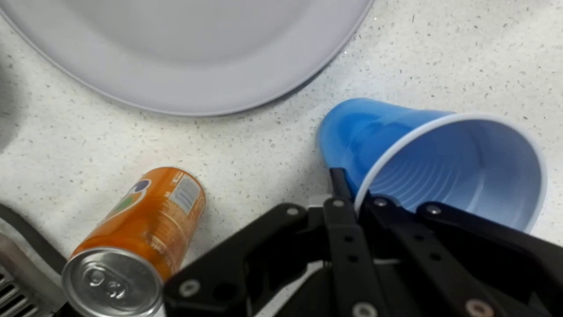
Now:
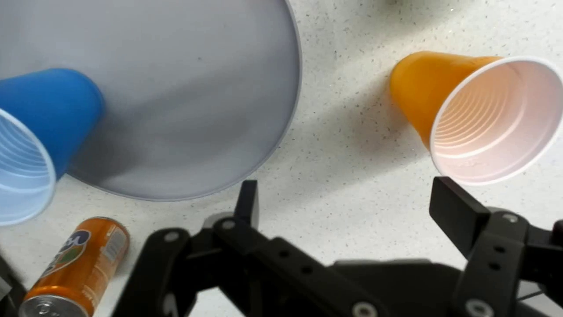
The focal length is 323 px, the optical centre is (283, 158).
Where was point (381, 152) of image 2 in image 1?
out of view
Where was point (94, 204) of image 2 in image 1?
[150, 150]
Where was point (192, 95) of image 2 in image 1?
out of view
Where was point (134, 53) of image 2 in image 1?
out of view
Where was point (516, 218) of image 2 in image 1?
on the gripper
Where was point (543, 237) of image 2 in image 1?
on the gripper
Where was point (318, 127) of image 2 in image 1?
out of view
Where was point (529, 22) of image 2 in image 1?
out of view
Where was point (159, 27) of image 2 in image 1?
out of view
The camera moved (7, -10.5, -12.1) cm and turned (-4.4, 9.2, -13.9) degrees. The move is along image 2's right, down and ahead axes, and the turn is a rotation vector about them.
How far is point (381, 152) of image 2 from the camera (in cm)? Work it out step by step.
Same point in image 1: out of view, so can't triangulate
Depth ~ 34.8 cm
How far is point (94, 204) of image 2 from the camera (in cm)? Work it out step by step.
Same point in image 1: (150, 150)
Lens distortion: small
With the camera's turn undone = (150, 150) rotated by (4.4, -9.2, 13.9) degrees = (93, 82)
Shift in y = 82 - 204 = -122 px
Pixels from centre = 82 - 158 = -76 px
Depth = (focal length * move down - pixels from centre * move ahead) / shift = (323 * (-10.5) - (-76) * (-12.1)) / (-122) = (-3391.5 - 919.6) / (-122) = -4311.1 / (-122) = 35.3 cm
